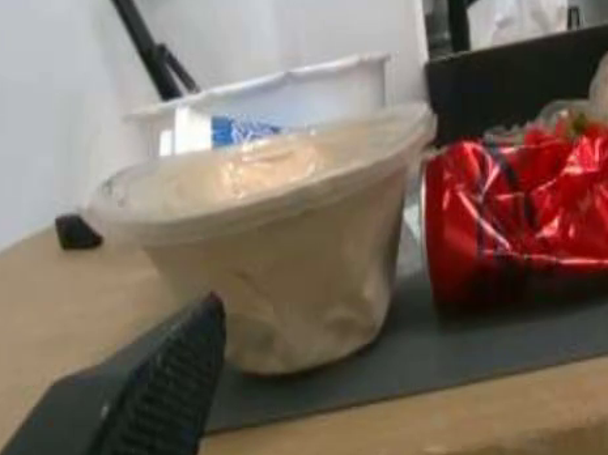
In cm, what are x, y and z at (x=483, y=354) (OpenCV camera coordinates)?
(6.8, 3.6, 23.1)

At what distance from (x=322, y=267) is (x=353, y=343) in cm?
4.0

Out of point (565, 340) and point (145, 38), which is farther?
point (145, 38)

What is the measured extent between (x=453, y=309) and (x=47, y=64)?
0.76m

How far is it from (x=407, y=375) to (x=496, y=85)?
511 mm

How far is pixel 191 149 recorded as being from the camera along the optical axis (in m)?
0.41

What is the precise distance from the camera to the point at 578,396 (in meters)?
0.19

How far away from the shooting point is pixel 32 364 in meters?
0.38

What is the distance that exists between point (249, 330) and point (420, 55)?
1.910ft

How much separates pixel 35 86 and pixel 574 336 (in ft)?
2.71

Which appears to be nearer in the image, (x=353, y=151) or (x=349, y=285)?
(x=349, y=285)

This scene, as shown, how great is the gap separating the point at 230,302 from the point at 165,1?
2.235 ft

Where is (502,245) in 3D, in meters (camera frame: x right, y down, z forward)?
(0.080, 0.006, 0.245)

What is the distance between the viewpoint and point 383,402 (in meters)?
0.23

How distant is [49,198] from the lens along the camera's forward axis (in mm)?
929

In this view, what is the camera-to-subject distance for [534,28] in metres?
0.71

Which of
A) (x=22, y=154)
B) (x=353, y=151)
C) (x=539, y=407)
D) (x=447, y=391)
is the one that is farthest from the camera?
(x=22, y=154)

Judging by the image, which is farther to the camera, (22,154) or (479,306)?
(22,154)

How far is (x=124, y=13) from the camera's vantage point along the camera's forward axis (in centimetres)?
76.5

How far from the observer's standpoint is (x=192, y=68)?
86.3 cm

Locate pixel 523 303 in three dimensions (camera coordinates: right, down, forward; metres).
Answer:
(0.094, 0.025, 0.260)

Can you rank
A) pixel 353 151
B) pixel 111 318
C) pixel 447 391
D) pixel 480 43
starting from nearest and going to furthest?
pixel 447 391 → pixel 353 151 → pixel 111 318 → pixel 480 43

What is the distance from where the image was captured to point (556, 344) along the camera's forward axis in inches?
8.78
